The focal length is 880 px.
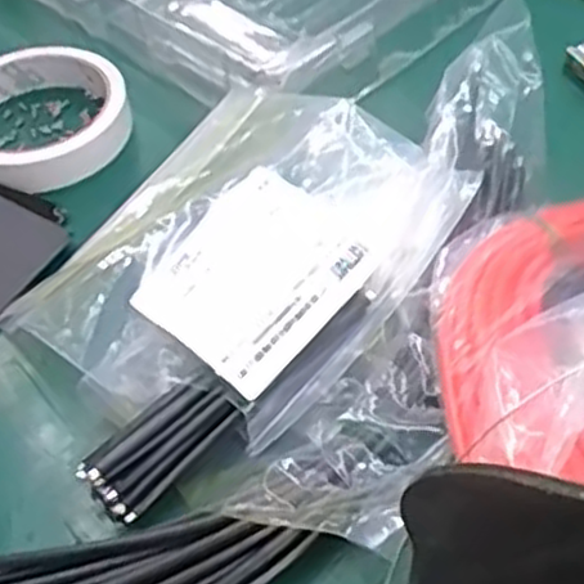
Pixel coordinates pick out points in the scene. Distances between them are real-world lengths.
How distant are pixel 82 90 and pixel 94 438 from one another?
0.22 m

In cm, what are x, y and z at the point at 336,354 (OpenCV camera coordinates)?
(1.7, 2.3, 33.2)

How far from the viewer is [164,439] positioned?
32.6 centimetres

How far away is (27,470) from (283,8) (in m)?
0.31

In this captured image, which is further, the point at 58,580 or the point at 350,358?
the point at 350,358

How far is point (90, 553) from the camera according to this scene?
1.000 ft

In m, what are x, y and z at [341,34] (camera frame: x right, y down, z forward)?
(0.026, -0.136, 0.459)

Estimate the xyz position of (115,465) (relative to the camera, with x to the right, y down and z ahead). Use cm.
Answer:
(-6.3, 6.2, 32.2)

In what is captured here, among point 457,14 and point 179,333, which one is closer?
point 179,333

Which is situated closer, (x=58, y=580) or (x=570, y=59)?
(x=58, y=580)

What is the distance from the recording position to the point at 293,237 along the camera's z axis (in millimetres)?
345

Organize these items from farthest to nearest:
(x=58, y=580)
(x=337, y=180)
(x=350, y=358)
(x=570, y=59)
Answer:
1. (x=570, y=59)
2. (x=337, y=180)
3. (x=350, y=358)
4. (x=58, y=580)

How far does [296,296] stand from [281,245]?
0.02m

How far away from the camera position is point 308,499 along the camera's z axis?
0.999ft

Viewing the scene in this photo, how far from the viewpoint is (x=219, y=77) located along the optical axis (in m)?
0.46

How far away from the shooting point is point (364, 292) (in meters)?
0.34

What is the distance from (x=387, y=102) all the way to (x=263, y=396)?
0.744 ft

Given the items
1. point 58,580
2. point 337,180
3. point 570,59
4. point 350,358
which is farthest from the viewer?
point 570,59

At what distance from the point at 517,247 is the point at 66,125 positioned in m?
0.25

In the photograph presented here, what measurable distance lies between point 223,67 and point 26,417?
0.20 metres

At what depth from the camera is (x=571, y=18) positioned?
0.51m

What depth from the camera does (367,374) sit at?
33.0 cm

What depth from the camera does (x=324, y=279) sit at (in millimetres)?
336
